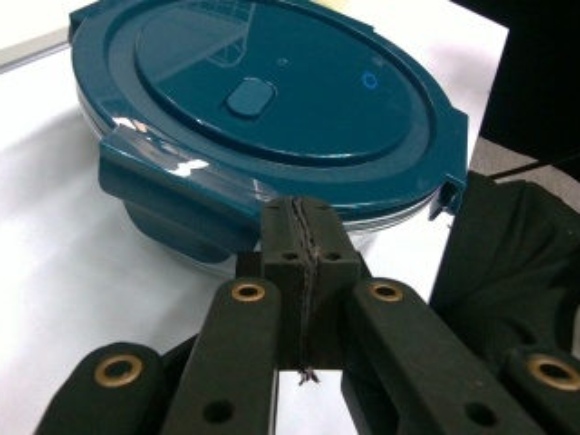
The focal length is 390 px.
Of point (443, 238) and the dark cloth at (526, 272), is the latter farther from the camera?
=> yes
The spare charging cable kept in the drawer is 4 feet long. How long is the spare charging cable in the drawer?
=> 4 feet
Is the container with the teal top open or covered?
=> Covered by its lid
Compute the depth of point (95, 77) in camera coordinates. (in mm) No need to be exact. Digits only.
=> 110
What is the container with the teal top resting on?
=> It is resting on a white surface.
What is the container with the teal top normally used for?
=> It is normally used for storing food.
